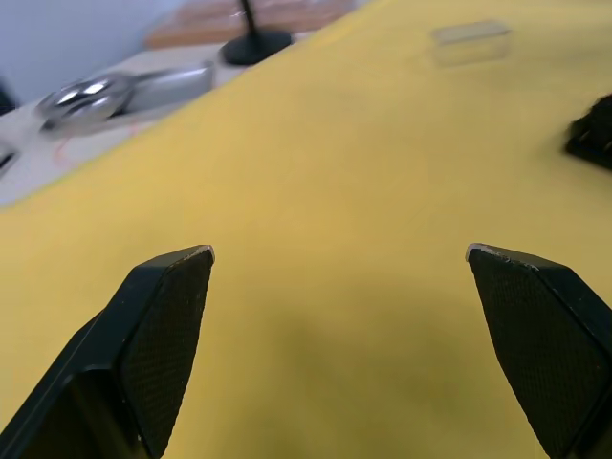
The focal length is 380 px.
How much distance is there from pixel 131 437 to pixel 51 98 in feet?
1.699

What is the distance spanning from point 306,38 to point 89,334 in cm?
48.9

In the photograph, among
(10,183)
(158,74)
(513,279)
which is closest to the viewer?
(513,279)

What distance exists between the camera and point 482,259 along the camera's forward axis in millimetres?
94

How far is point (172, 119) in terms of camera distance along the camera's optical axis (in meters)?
0.379

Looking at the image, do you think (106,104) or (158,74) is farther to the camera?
(158,74)

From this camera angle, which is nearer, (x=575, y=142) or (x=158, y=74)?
(x=575, y=142)

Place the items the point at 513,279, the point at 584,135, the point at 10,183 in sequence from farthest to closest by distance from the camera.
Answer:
the point at 10,183 → the point at 584,135 → the point at 513,279

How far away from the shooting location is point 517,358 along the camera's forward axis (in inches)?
3.10

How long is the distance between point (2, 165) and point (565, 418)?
53.3 centimetres

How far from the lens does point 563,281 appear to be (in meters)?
0.070

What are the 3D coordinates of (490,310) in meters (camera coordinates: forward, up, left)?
(0.090, -0.019, -0.044)

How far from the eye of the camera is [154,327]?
65mm

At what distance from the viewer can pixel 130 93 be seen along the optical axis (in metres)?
0.466

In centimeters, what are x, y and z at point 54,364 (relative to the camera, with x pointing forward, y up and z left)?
(5.7, -2.1, 3.9)

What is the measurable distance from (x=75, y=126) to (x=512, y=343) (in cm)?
49.1

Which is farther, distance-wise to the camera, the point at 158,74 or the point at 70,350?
the point at 158,74

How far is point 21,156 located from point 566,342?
1.738 ft

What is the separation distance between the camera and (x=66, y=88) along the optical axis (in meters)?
0.448

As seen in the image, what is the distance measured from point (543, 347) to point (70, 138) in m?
0.500

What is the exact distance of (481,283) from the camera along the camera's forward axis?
0.095m

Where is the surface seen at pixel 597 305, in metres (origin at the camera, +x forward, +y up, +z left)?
(0.065, -0.013, -0.050)

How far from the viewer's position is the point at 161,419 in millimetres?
67
